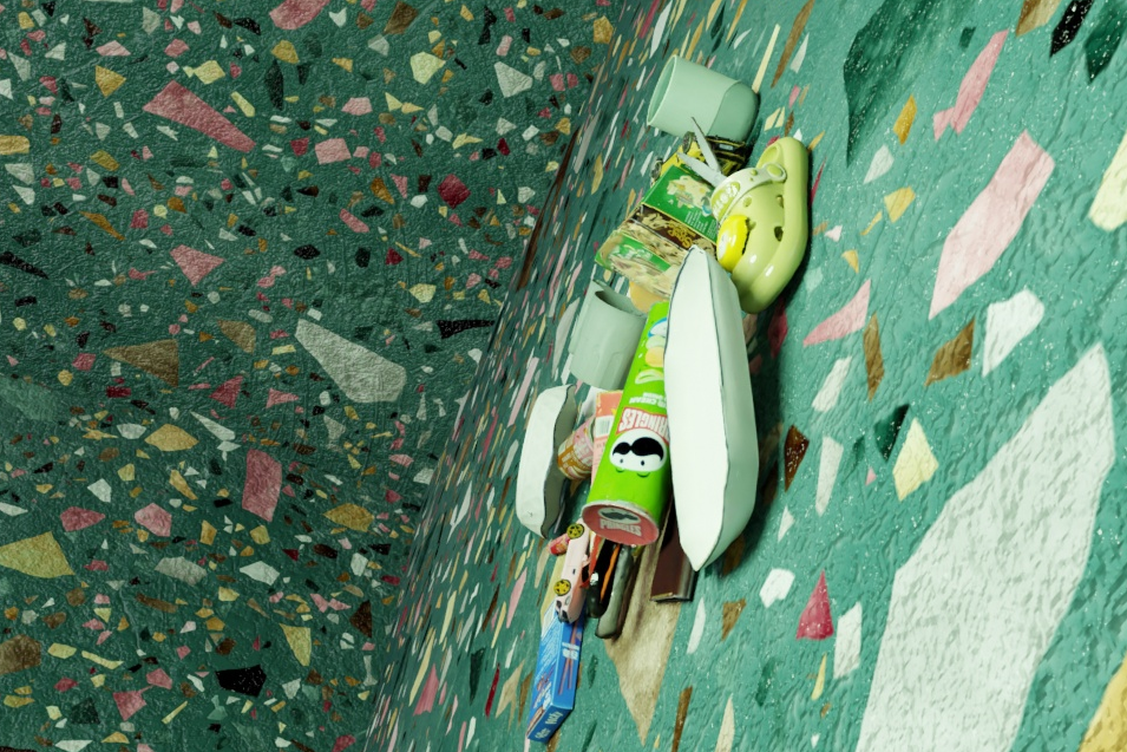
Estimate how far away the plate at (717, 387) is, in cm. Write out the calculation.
Edges: (697, 246), (721, 555)
Actual size across the view ≈ 24.8 cm
Size in pixels = sqrt((721 - 697)^2 + (555 - 246)^2) = 310 px
Focal length ≈ 1080 px
Depth = focal length * actual size / size in pixels = 1080 * 24.8 / 310 = 86.4 cm
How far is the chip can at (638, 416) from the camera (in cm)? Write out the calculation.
Edges: (668, 302), (599, 536)
Actual size across the view ≈ 22.4 cm
Size in pixels = sqrt((668 - 599)^2 + (536 - 302)^2) = 244 px
Depth = focal length * actual size / size in pixels = 1080 * 22.4 / 244 = 99.1 cm
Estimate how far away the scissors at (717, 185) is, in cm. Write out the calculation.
Edges: (690, 118), (720, 258)
Actual size across the view ≈ 14.4 cm
Size in pixels = sqrt((720 - 690)^2 + (258 - 118)^2) = 143 px
Depth = focal length * actual size / size in pixels = 1080 * 14.4 / 143 = 108.8 cm
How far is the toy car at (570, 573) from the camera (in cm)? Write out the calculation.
Edges: (578, 523), (565, 622)
Actual size across the view ≈ 10.9 cm
Size in pixels = sqrt((578 - 565)^2 + (622 - 523)^2) = 100 px
Depth = focal length * actual size / size in pixels = 1080 * 10.9 / 100 = 117.7 cm
